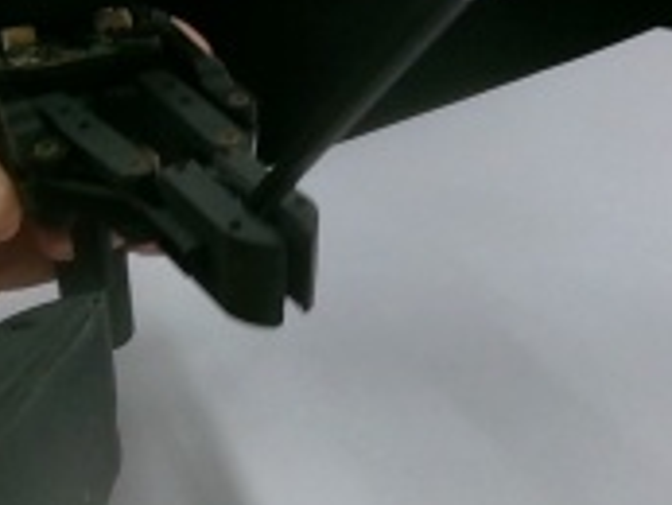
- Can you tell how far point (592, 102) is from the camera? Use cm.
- 52.4 cm
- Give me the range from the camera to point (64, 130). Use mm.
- 215 mm
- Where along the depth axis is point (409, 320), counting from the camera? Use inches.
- 14.6 in
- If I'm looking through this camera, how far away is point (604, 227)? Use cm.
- 39.9 cm
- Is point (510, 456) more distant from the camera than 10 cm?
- yes
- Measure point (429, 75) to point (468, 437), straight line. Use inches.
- 27.9 in
